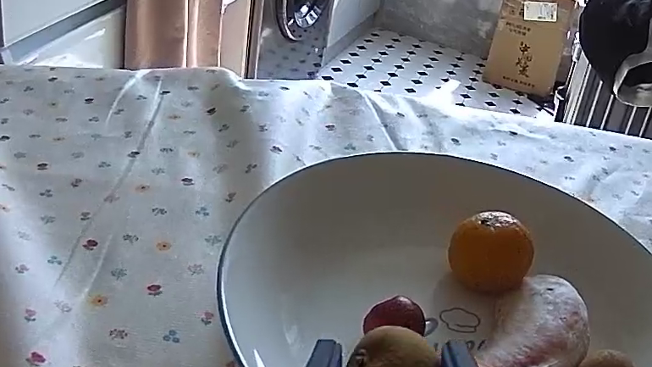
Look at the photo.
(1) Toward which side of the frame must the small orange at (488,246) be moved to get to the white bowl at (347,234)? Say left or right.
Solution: left
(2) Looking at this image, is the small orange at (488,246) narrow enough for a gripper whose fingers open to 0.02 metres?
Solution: No.
